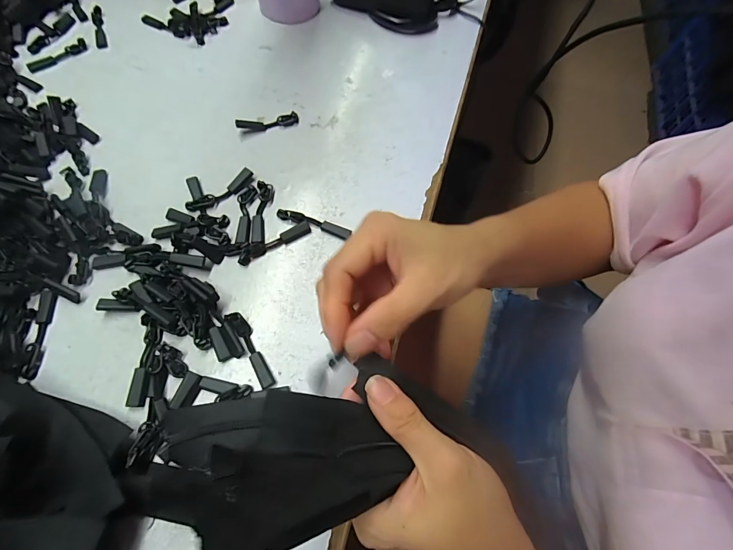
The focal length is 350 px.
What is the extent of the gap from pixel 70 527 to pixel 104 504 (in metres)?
0.015

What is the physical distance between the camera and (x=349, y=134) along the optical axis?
316mm

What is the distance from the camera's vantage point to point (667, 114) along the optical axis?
131.7 centimetres

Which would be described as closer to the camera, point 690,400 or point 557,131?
point 690,400

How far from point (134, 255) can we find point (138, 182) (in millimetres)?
72

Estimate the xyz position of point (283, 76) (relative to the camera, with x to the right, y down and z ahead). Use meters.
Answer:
(-0.079, -0.190, 0.337)

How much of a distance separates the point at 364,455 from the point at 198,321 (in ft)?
0.467

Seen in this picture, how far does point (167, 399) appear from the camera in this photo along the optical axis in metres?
0.221

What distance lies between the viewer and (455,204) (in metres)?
0.705

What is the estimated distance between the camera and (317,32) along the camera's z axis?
0.366 metres

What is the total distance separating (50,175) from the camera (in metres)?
0.283

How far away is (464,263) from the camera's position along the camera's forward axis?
0.196 meters

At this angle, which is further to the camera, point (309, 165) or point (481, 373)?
point (481, 373)

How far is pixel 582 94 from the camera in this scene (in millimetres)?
1525

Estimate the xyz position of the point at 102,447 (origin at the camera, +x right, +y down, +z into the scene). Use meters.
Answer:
(-0.149, 0.097, 0.196)

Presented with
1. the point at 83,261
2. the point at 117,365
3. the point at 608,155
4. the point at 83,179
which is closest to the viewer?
the point at 117,365

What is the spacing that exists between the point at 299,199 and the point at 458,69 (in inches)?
8.72

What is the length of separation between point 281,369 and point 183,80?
29.4 centimetres

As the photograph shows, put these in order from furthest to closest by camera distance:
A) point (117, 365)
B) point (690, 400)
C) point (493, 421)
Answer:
1. point (493, 421)
2. point (117, 365)
3. point (690, 400)

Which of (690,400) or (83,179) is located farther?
(83,179)

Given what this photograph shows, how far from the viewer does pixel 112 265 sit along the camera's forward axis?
254 mm

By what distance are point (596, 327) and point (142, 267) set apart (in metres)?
0.320

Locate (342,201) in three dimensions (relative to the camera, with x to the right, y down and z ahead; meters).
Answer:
(-0.020, -0.059, 0.287)
